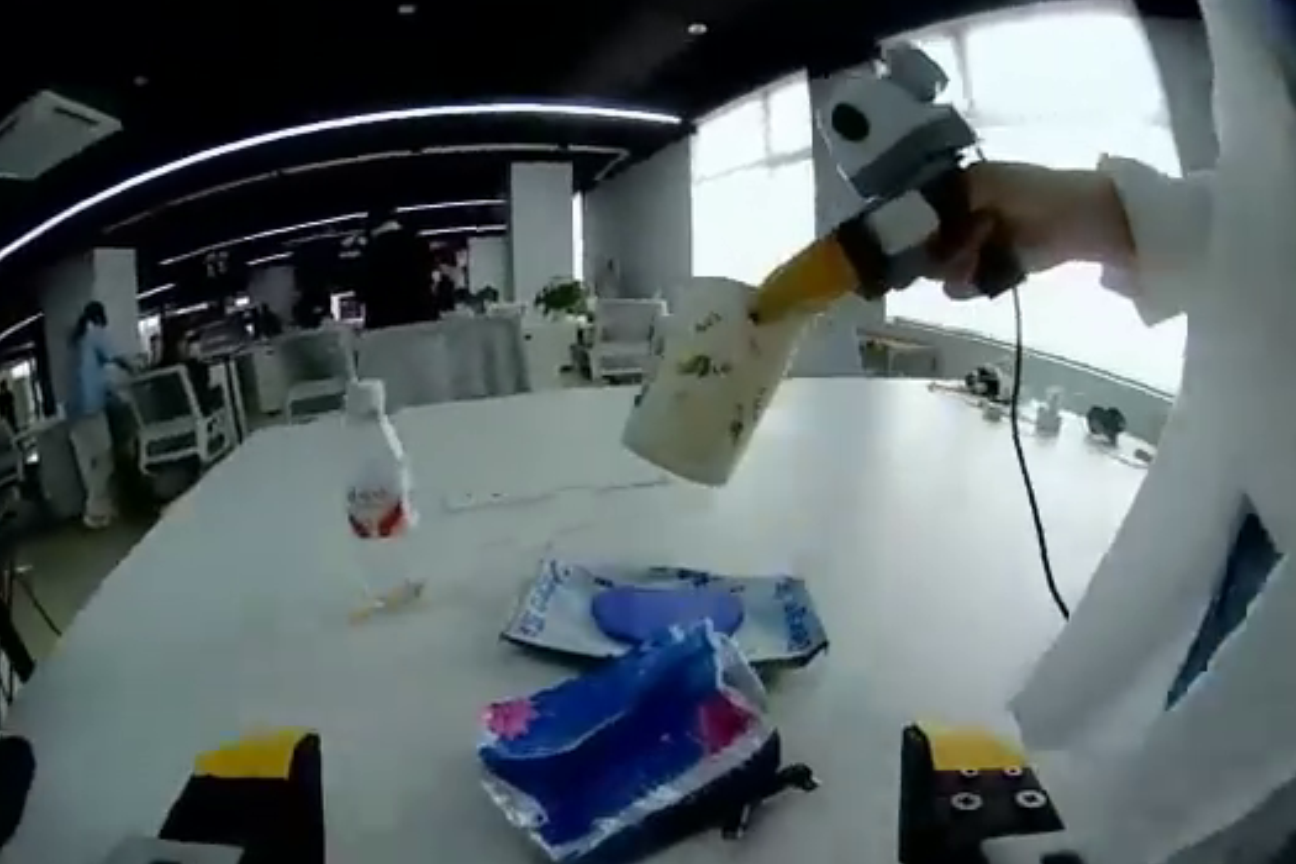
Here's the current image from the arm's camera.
A person stands opposite the camera, facing it. Is 'reach left from the blue tissue packet at (652, 749)' the right advice for getting the small plastic bottle at (383, 514)?
Answer: no
If the arm adds an item to the right end of the row formed by the small plastic bottle at (383, 514) and the paper cup, which one does it go next to, the paper cup or the small plastic bottle at (383, 514)?
Answer: the paper cup
If the camera may only move in a straight line, which of the blue tissue packet at (652, 749) or the thin white strip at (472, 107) is the shorter trip to bump?
Answer: the blue tissue packet
Seen from the camera, does reaching the thin white strip from its right put the hand between the paper cup and the thin white strip?
Answer: yes
With one ping from a sonar on the camera, would it pick up the echo off the small plastic bottle at (383, 514) after the one off the paper cup?
Answer: yes
Scanning the photo from top to bottom, do you reach the thin white strip before the paper cup?
Answer: yes
